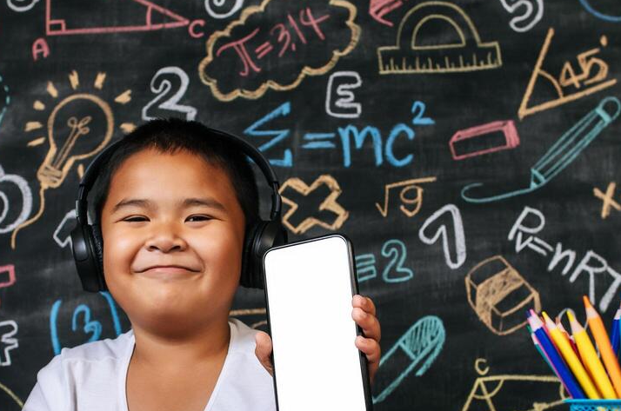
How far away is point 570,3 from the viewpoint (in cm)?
180

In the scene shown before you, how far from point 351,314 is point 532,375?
1.01m

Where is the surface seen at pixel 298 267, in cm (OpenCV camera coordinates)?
(-1, 5, 78)

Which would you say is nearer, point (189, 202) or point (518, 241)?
point (189, 202)

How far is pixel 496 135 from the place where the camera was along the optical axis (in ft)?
5.77

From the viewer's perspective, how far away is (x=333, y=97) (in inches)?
69.4

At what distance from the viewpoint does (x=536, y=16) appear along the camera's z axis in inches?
70.8

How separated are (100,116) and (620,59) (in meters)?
0.98

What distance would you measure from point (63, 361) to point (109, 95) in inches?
25.2

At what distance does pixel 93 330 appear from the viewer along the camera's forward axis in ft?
5.43

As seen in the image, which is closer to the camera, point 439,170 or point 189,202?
point 189,202

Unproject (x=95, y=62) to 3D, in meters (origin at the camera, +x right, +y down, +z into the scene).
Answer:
(-0.42, -0.28, 1.76)

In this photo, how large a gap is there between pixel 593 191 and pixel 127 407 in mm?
975

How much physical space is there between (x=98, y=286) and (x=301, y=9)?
0.77m

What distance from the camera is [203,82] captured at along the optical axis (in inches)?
69.2

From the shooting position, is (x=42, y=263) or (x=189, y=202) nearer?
(x=189, y=202)

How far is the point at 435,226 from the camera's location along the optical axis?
1.72 m

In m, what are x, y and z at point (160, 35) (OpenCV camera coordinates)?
(-0.29, -0.33, 1.78)

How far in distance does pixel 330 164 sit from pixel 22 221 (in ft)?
1.95

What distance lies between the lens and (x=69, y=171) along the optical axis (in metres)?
1.71

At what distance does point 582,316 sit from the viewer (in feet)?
5.61
